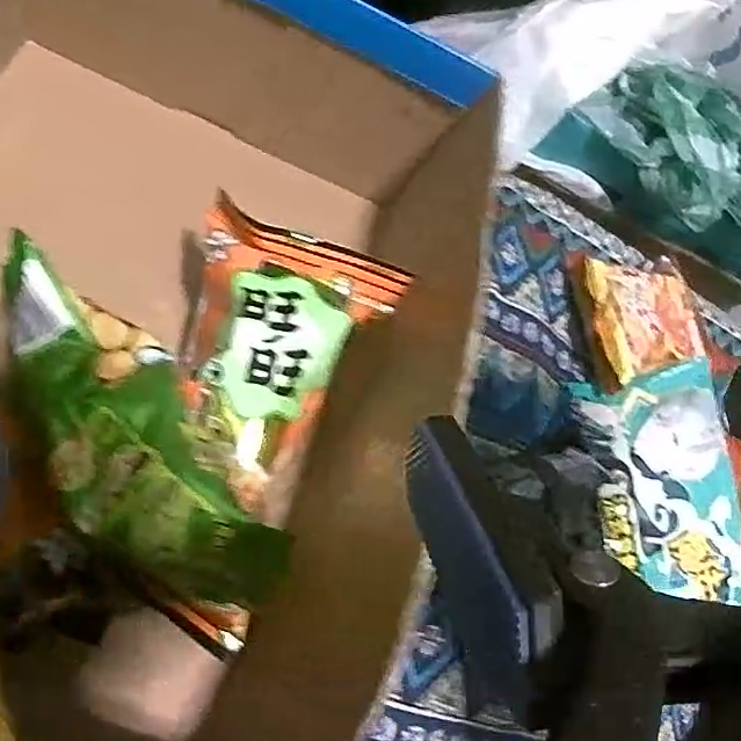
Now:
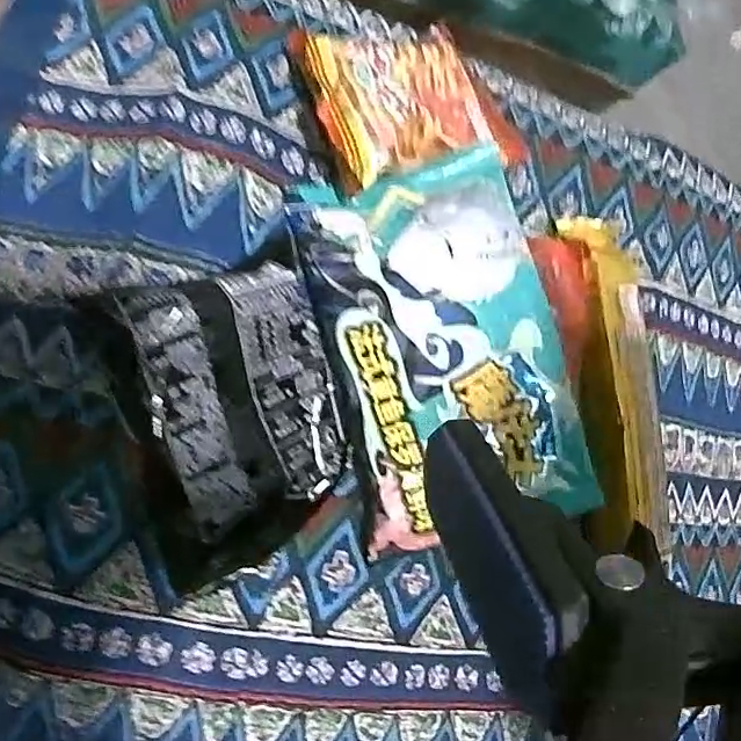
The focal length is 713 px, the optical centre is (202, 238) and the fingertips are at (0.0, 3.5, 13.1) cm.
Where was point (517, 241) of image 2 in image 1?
[719, 437]
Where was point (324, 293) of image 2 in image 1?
[594, 471]
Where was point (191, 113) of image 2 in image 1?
[503, 314]
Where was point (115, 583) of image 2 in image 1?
[443, 694]
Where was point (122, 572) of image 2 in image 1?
[449, 685]
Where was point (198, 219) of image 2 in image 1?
[509, 405]
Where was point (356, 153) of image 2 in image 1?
[618, 360]
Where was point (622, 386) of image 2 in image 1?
out of view
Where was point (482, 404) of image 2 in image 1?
[688, 559]
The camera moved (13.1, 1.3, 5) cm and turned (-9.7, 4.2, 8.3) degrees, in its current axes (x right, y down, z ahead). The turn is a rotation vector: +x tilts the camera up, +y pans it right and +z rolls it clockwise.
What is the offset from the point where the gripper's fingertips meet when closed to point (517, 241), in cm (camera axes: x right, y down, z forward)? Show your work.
In image 1: (719, 437)
Lens distortion: too large to triangulate
Depth by eye ≈ 27.5 cm
Right of the camera ≈ 13.1 cm
Down from the camera ≈ 0.2 cm
Offset = (right, down, depth) − fingertips = (13.1, 0.2, 27.5) − (0.0, 3.5, 13.1) = (13.1, -3.3, 14.4) cm
Between the fingers? no
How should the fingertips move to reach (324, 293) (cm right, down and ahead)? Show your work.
In image 1: (594, 471)
Lens distortion: too large to triangulate
Depth by eye ≈ 28.0 cm
Right of the camera = (x − centre x) × depth ÷ focal length = (324 − 202) × 28.0 ÷ 713 = 4.8 cm
Down from the camera = (y − centre y) × depth ÷ focal length = (293 − 238) × 28.0 ÷ 713 = 2.2 cm
Offset = (right, down, depth) − fingertips = (4.8, 2.2, 28.0) − (0.0, 3.5, 13.1) = (4.8, -1.3, 14.9) cm
Between the fingers? no
